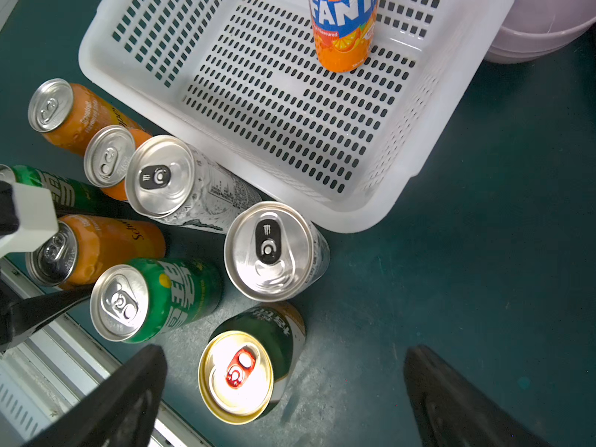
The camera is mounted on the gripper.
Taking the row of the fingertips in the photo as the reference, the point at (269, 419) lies below it.
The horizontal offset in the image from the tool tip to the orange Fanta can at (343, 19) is 2.2 inches to the right.
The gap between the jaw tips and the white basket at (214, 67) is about 14.3 inches.
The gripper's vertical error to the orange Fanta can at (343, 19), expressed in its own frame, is 5.4 inches up.
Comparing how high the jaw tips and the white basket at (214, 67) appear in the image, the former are lower.
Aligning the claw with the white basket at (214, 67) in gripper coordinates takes 3.7 inches to the left and 4.3 inches up.
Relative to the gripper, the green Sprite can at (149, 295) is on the left.
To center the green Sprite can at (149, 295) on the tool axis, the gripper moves 4.0 inches to the left and 1.9 inches down.
